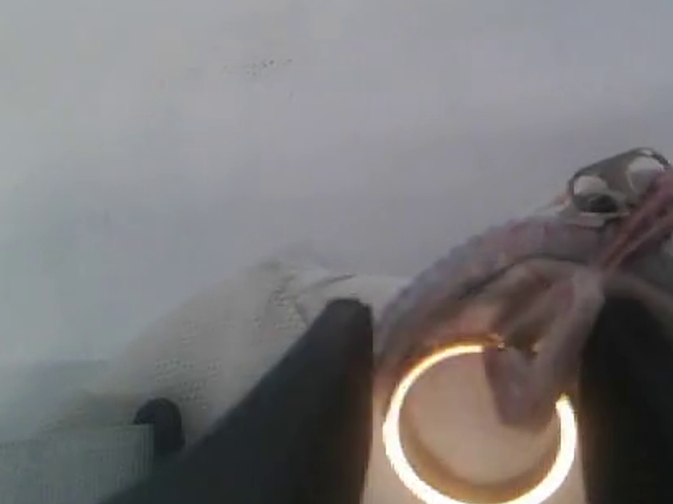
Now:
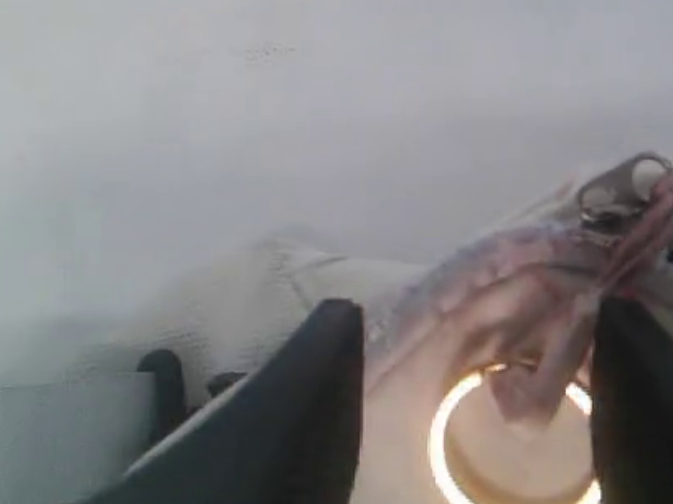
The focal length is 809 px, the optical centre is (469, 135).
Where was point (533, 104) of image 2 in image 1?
[542, 103]
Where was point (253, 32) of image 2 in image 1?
[248, 45]
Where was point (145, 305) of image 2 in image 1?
[143, 336]
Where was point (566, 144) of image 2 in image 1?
[579, 143]
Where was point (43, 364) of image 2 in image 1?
[40, 404]
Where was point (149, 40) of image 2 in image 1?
[142, 60]
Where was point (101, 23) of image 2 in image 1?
[94, 47]
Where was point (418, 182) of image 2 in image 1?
[423, 192]
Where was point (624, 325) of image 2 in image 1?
on the gripper
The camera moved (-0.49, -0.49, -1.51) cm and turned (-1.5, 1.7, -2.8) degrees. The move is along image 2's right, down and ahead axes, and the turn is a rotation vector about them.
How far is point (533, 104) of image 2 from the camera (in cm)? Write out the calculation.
Same point in image 1: (542, 103)
Lens distortion: small
Without the rotation = (542, 103) rotated by (1.5, -1.7, 2.8) degrees = (520, 85)
Shift in y = 85 − 104 = -19 px
Pixels from centre = 85 − 135 = -50 px
Depth = (focal length × move down − pixels from centre × move ahead) ÷ shift = (809 × (-0.49) − (-50) × (-1.51)) ÷ (-19) = (-396.41 − 75.5) ÷ (-19) = -471.91 ÷ (-19) = 24.8 cm
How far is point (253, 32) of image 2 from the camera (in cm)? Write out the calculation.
Same point in image 1: (248, 45)
Lens distortion: small
Without the rotation = (248, 45) rotated by (1.5, -1.7, 2.8) degrees = (226, 11)
Shift in x = 226 − 253 = -27 px
Pixels from centre = 226 − 469 = -243 px
Depth = (focal length × move right − pixels from centre × move ahead) ÷ shift = (809 × (-0.49) − (-243) × (-1.51)) ÷ (-27) = (-396.41 − 366.93) ÷ (-27) = -763.34 ÷ (-27) = 28.3 cm
